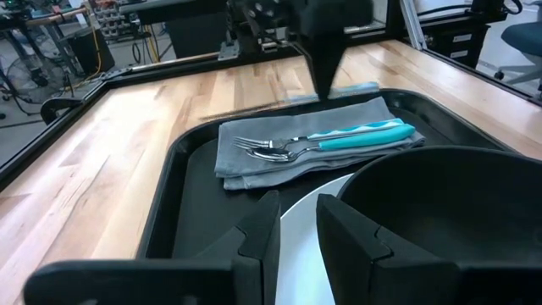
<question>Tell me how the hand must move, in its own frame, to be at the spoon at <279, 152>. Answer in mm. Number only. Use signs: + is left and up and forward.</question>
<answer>[3, -51, 205]</answer>
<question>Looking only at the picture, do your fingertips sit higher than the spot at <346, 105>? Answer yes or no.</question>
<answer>No.</answer>
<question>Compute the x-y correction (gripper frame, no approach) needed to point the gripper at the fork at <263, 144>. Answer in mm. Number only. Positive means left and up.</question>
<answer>[23, -47]</answer>
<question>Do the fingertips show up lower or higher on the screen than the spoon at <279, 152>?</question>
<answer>Lower.</answer>
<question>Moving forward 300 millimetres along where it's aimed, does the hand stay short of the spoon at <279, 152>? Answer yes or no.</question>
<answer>No.</answer>
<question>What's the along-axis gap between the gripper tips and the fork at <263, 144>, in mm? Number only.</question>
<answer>223</answer>
